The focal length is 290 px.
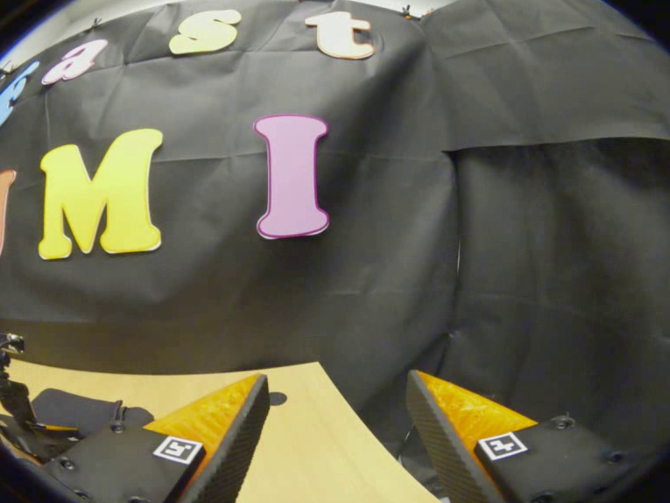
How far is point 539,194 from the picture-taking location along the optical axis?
56.8 centimetres

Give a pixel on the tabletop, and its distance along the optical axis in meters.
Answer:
(316, 484), 0.272 meters

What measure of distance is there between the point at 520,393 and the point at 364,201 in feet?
2.536

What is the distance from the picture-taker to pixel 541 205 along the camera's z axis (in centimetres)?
56.6

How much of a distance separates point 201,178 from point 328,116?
0.372 meters

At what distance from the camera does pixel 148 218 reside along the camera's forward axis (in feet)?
1.794

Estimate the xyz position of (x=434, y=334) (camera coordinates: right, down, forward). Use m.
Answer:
(0.320, 0.296, 0.829)

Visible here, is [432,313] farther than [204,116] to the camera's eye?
Yes

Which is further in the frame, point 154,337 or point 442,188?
point 442,188

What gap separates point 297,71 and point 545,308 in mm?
993

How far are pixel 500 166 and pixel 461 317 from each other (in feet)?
1.725

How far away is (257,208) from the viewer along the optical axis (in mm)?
631

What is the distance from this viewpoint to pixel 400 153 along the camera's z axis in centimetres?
76.8

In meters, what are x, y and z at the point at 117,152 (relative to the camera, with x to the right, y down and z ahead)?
(-0.523, -0.283, 0.502)

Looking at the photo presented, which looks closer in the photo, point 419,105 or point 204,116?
point 204,116

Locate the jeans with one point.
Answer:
(75, 409)

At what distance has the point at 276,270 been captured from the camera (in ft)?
2.199

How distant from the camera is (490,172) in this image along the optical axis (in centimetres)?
68.9

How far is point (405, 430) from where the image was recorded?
0.808 m
